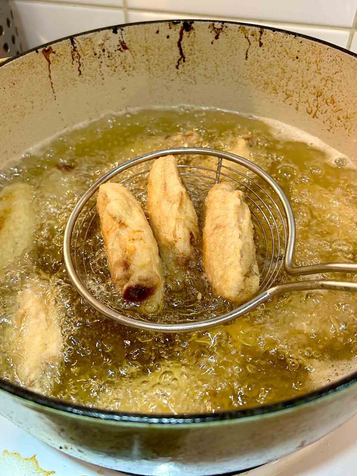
The breadth of the golden brown fried food @ (130, 246) is about 29 mm.
Measured from the camera, the golden brown fried food @ (130, 246) is 364 mm away.
